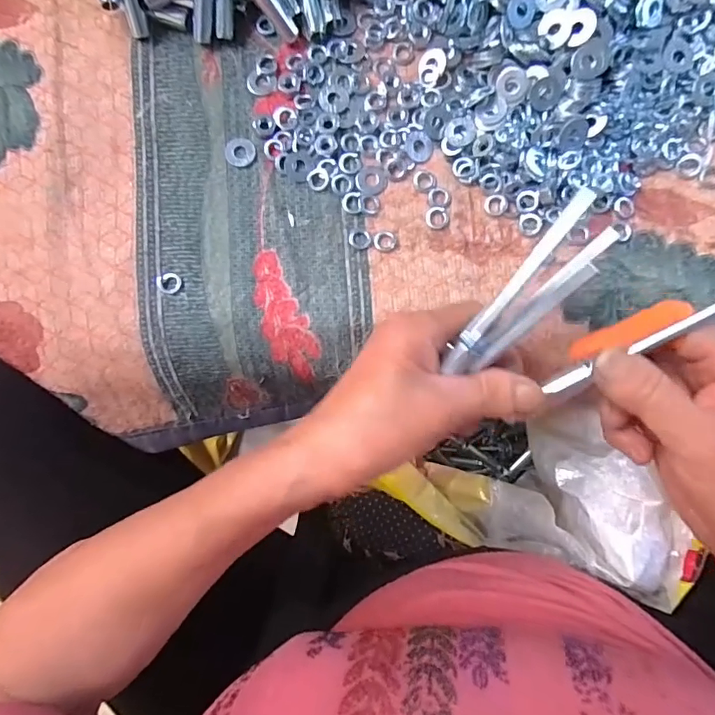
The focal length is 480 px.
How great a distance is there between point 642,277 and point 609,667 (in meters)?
0.209

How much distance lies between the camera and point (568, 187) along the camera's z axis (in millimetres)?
292

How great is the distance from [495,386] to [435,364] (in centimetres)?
3.0

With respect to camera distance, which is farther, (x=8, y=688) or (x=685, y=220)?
(x=685, y=220)

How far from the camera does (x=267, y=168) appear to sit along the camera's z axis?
0.292 meters

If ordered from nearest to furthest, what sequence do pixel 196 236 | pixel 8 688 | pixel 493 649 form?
pixel 8 688 < pixel 493 649 < pixel 196 236

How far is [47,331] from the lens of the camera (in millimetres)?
279

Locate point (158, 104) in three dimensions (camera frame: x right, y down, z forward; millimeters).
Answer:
(-125, -158, 285)

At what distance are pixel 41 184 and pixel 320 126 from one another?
17.4 centimetres

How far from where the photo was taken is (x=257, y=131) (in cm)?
29.1

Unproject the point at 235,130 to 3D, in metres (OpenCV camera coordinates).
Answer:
(-0.077, -0.143, 0.291)

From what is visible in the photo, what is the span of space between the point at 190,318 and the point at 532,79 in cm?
25.1

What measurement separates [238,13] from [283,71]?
0.043m

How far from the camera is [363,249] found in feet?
0.966

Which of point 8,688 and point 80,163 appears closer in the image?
point 8,688

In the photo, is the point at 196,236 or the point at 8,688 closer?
the point at 8,688

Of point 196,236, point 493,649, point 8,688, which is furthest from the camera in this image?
point 196,236

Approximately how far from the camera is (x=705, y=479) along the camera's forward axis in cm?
21.1

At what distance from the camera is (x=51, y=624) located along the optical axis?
22.4cm

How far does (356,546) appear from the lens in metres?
0.453

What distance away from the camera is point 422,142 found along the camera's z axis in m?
0.296

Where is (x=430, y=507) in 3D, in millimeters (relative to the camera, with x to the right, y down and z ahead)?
(60, 125, 413)

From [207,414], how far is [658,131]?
0.341 m
